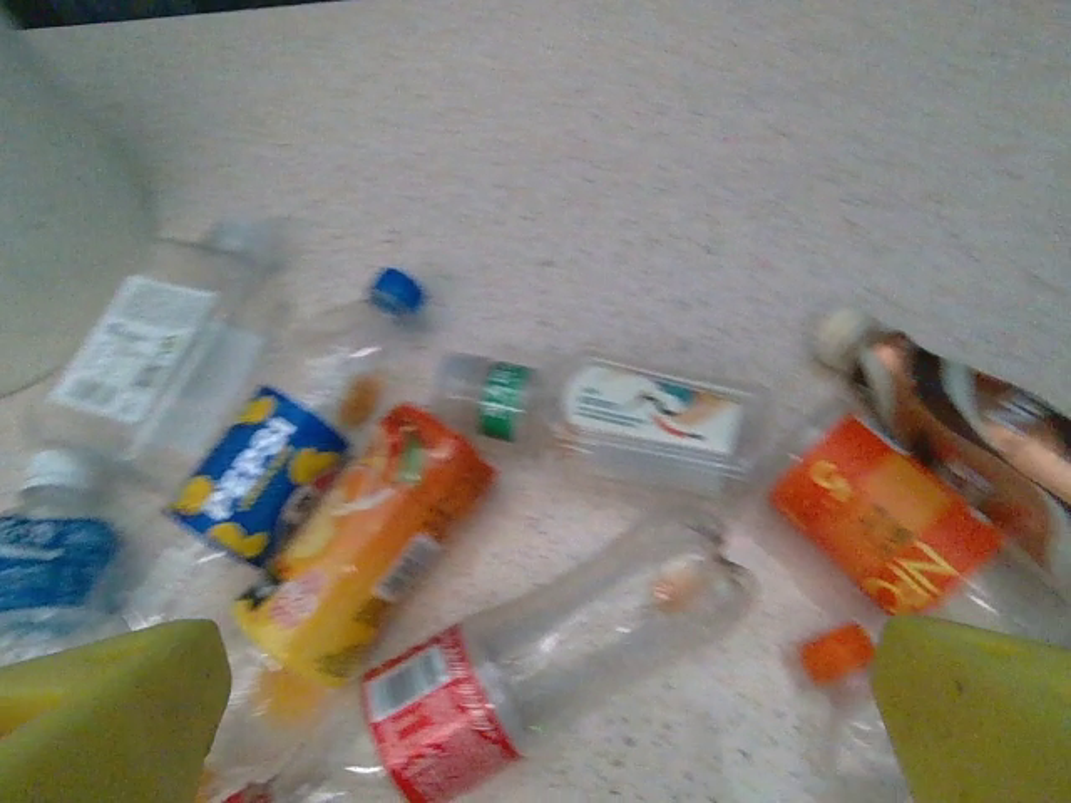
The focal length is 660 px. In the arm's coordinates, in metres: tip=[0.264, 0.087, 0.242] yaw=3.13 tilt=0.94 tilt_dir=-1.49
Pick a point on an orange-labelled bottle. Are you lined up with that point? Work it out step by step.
Orange-labelled bottle: at (879, 529)
Spot straight below the gripper: (609, 712)
Gap right in the image ≈ 0.115 m
Gap up in the image ≈ 0.064 m
Image right, in the arm's axes = (cos(yaw), sin(yaw)) = (cos(3.13), sin(3.13)) = (-1.000, 0.012)
Image up, in the arm's axes = (-sin(yaw), cos(yaw)) = (-0.012, -1.000)
Move = gap right × image right + gap up × image up = 0.115 × (-1.000, 0.012) + 0.064 × (-0.012, -1.000) = (-0.116, -0.063) m
Target = tip + move = (0.264, 0.087) + (-0.116, -0.063) = (0.148, 0.024) m
Length of the move = √((-0.116)² + (-0.063)²) = 0.132 m
Lined up (within 0.02 m)? 0.132 ≥ 0.02, so no
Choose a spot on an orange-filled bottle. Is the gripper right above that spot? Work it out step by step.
Orange-filled bottle: at (360, 536)
Spot straight below the gripper: (609, 712)
Gap right in the image ≈ -0.103 m
Gap up in the image ≈ 0.069 m
Image right, in the arm's axes = (cos(yaw), sin(yaw)) = (cos(3.13), sin(3.13)) = (-1.000, 0.012)
Image up, in the arm's axes = (-sin(yaw), cos(yaw)) = (-0.012, -1.000)
Move = gap right × image right + gap up × image up = -0.103 × (-1.000, 0.012) + 0.069 × (-0.012, -1.000) = (0.102, -0.070) m
Target = tip + move = (0.264, 0.087) + (0.102, -0.070) = (0.366, 0.017) m
Length of the move = √(0.102² + (-0.070)²) = 0.124 m
Lined up (within 0.02 m)? 0.124 ≥ 0.02, so no
